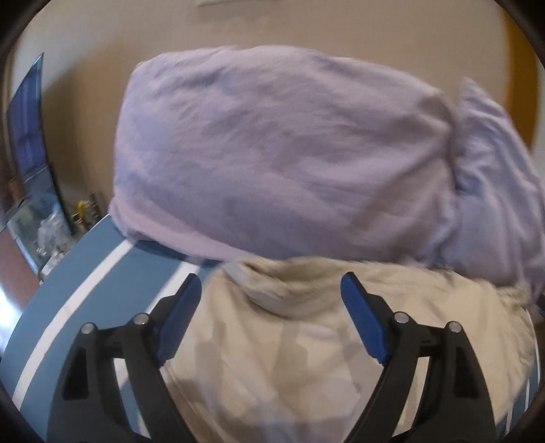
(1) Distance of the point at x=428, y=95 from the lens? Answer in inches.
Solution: 7.1 in
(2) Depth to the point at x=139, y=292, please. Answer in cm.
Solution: 23.5 cm
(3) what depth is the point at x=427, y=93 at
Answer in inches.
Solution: 7.1 in
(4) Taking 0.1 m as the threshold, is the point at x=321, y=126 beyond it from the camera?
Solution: yes
